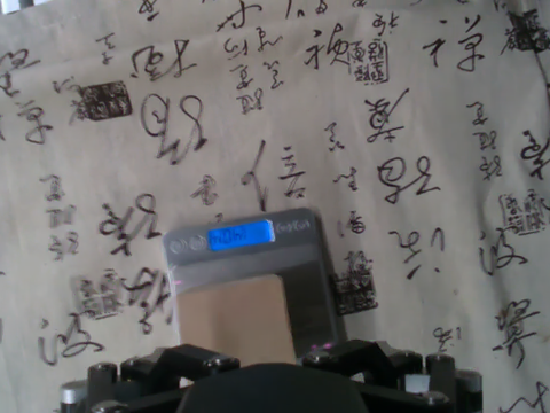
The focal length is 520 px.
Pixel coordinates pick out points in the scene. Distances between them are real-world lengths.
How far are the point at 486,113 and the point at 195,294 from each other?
240mm

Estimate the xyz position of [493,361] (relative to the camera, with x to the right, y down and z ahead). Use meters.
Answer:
(0.146, 0.104, 0.348)

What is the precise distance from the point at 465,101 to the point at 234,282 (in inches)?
8.21

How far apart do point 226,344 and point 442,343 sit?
160 millimetres

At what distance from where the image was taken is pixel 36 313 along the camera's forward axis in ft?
1.08

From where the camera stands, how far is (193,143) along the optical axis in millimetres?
349

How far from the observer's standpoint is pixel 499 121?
36.4cm

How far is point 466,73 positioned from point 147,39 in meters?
0.22

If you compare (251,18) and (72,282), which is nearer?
(72,282)

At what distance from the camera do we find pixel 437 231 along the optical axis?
14.00 inches

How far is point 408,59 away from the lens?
355 millimetres

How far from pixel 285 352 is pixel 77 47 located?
0.24 meters

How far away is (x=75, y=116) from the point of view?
342 millimetres

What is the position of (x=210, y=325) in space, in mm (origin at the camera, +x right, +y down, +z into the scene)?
(-33, 61, 269)

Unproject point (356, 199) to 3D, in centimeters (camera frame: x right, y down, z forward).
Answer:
(5.6, -0.5, 35.3)

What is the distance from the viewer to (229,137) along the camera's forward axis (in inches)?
13.83

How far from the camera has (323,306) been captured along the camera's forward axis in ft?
1.10

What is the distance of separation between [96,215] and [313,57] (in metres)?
0.18

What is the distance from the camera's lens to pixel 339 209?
351 millimetres

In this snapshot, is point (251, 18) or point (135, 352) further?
point (251, 18)
